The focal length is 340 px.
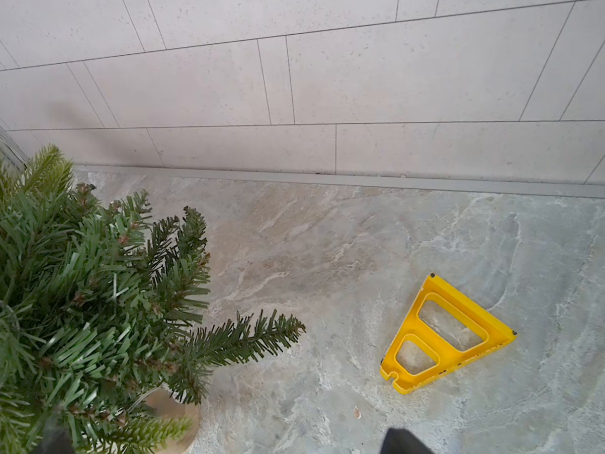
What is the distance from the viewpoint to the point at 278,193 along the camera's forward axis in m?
0.558

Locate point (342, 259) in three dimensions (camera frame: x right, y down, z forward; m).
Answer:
(0.049, 0.043, 0.478)

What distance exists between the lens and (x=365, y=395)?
38.0 centimetres

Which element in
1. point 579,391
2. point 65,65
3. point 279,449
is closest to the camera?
point 279,449

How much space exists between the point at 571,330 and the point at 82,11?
0.692m

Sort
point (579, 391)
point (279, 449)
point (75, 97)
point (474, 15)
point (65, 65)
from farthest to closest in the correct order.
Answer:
point (75, 97)
point (65, 65)
point (474, 15)
point (579, 391)
point (279, 449)

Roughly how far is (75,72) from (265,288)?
46.5 centimetres

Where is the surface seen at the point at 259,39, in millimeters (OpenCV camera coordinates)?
(-59, -222, 444)

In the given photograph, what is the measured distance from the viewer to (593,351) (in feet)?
1.300

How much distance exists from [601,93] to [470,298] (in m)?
0.241

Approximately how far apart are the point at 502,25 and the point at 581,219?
0.233 m

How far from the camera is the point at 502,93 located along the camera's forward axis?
0.463 metres

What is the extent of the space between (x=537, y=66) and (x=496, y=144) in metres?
0.098

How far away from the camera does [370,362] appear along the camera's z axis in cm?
40.0

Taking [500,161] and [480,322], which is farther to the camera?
[500,161]

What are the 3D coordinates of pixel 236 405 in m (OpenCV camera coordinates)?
(-0.078, 0.195, 0.377)

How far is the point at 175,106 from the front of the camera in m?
0.542

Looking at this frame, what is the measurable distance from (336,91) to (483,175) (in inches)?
9.44

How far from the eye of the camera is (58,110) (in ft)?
1.934

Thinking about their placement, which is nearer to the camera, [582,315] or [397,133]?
[582,315]

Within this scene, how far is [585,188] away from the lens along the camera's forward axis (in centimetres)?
51.4

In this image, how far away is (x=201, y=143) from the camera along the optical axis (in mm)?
596

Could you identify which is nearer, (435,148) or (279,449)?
(279,449)
